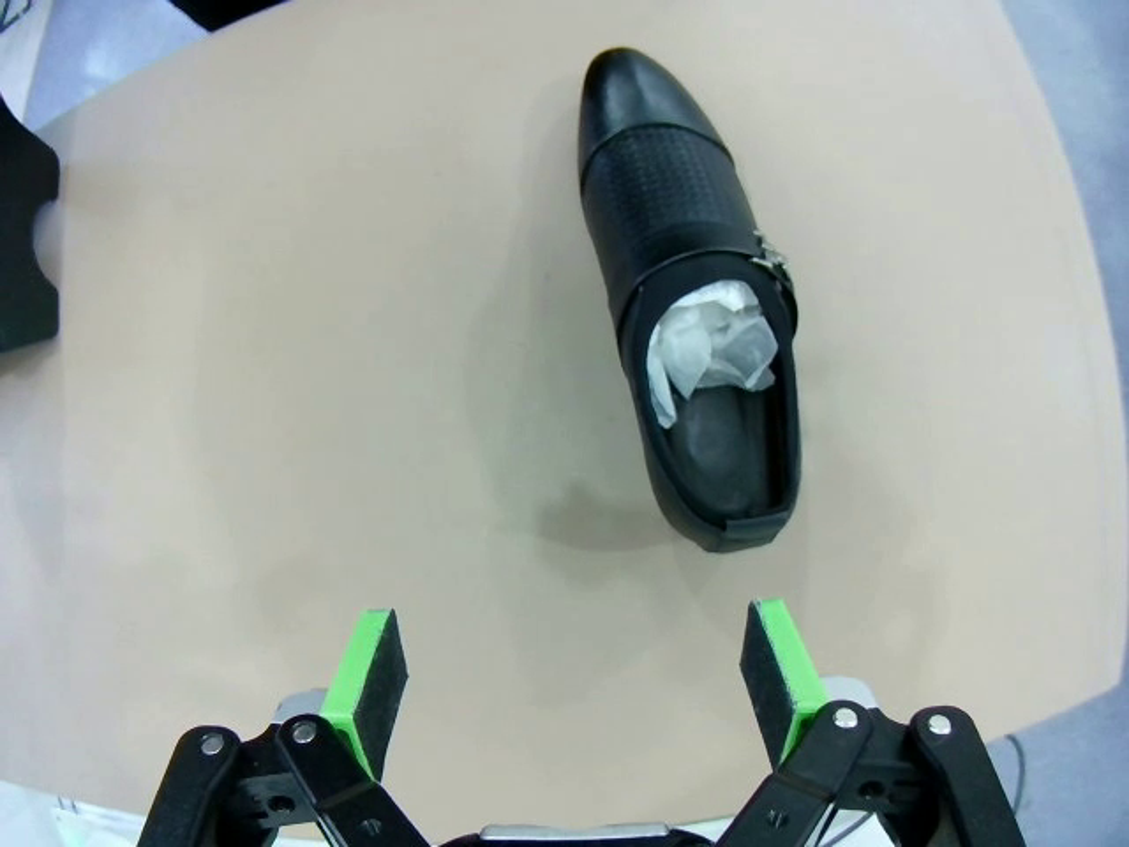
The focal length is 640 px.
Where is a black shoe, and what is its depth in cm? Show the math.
Pixel: (672, 228)
Opposite edges: (613, 315), (786, 272)
Span in pixels = √((786 - 613)² + (315 - 272)²) = 178 px
Real span ≈ 7.9 cm
Depth = focal length · real span / span in pixels = 640 · 7.9 / 178 = 28.4 cm
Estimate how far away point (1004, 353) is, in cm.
32.8
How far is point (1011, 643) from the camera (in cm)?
32.9
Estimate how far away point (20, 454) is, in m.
0.379
